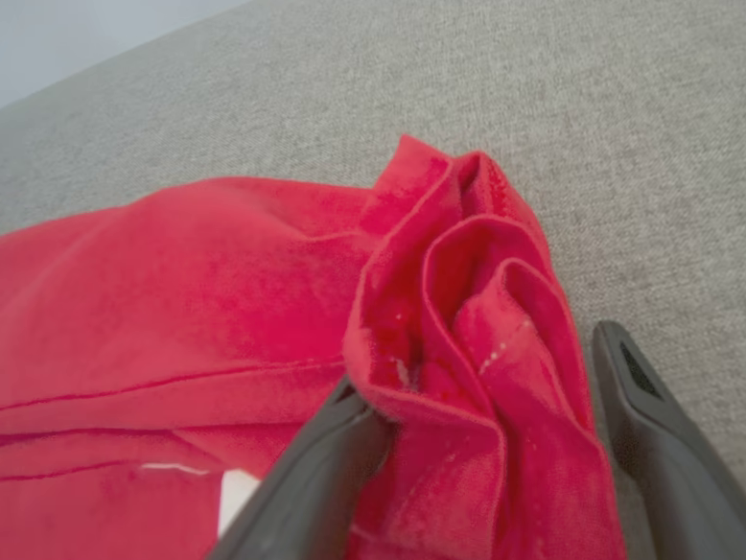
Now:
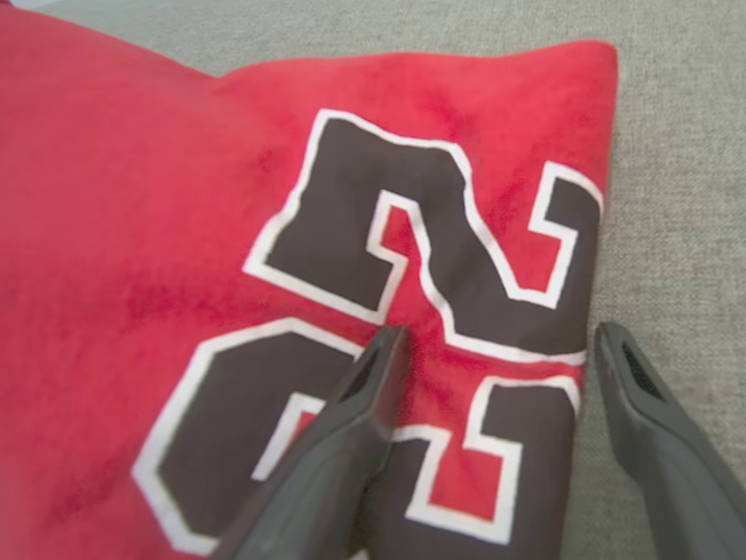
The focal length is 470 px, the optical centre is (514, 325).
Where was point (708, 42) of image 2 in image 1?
[345, 115]
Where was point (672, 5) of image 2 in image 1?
[330, 84]
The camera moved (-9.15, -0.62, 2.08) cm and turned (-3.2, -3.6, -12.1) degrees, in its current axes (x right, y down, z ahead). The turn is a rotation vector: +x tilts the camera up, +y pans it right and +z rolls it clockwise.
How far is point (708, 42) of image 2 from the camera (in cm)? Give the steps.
In image 1: (345, 115)
Lens distortion: small
Corrected for the turn = (345, 115) rotated by (3.2, 3.6, 12.1) degrees = (424, 58)
Parallax in x = 424 - 708 = -284 px
Pixels from centre = 424 - 514 = -90 px
Depth = (focal length * move right - pixels from centre * move ahead) / parallax = (470 * (-9.15) - (-90) * 2.08) / (-284) = (-4300.5 - (-187.2)) / (-284) = -4113.3 / (-284) = 14.5 cm
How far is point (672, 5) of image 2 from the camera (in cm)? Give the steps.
In image 1: (330, 84)
Lens distortion: small
Corrected for the turn = (330, 84) rotated by (3.2, 3.6, 12.1) degrees = (415, 24)
Parallax in x = 415 - 672 = -257 px
Pixels from centre = 415 - 514 = -99 px
Depth = (focal length * move right - pixels from centre * move ahead) / parallax = (470 * (-9.15) - (-99) * 2.08) / (-257) = (-4300.5 - (-205.92)) / (-257) = -4094.58 / (-257) = 15.9 cm
